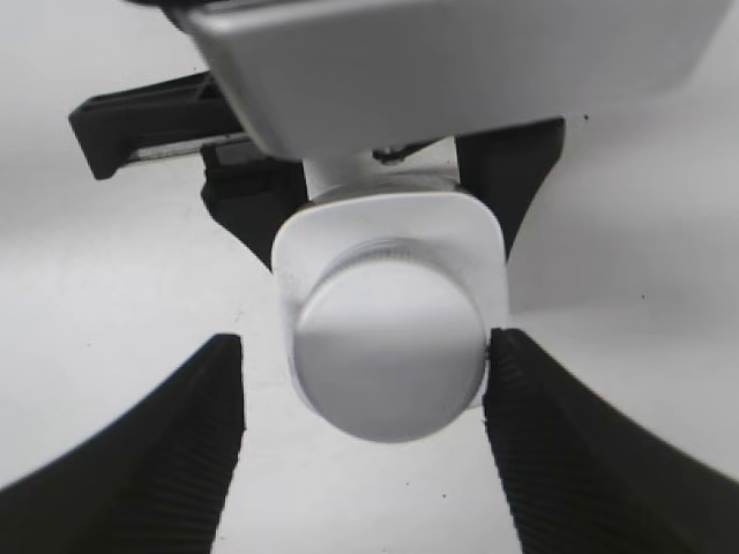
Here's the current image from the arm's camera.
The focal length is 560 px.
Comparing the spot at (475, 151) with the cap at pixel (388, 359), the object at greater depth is the spot at (475, 151).
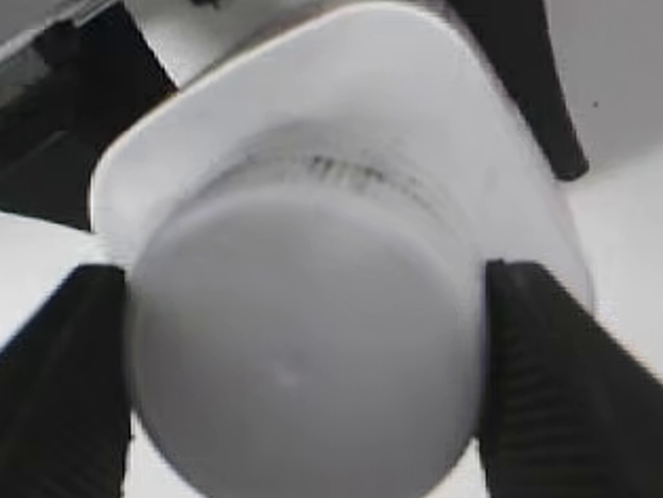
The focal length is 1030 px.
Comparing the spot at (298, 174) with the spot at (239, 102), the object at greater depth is the spot at (239, 102).
